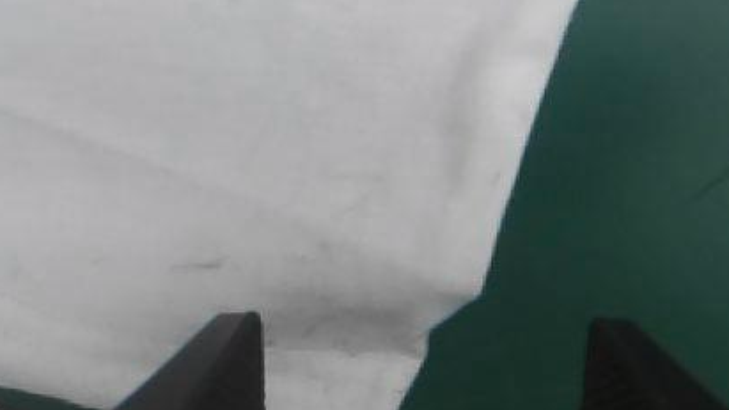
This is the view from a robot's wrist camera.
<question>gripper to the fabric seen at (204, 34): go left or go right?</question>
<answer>left</answer>
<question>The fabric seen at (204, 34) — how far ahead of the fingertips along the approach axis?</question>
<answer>5.2 centimeters</answer>
